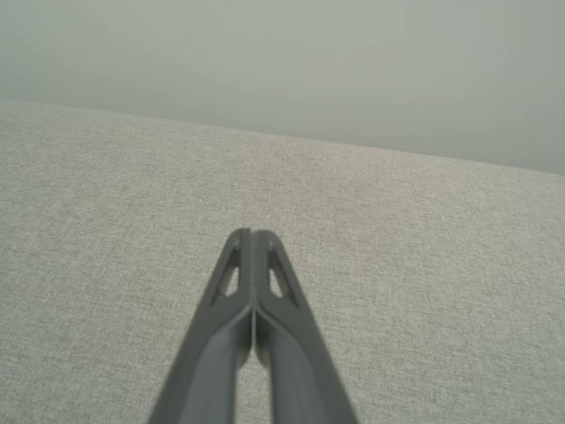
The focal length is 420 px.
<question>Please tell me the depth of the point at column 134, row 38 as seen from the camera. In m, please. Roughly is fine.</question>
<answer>0.62 meters</answer>
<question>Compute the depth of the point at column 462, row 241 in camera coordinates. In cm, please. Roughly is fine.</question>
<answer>34 centimeters</answer>
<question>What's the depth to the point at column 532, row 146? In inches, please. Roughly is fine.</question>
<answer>26 inches</answer>
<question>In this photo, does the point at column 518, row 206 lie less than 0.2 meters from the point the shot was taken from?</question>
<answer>no</answer>
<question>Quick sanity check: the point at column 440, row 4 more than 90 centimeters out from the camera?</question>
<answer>no</answer>
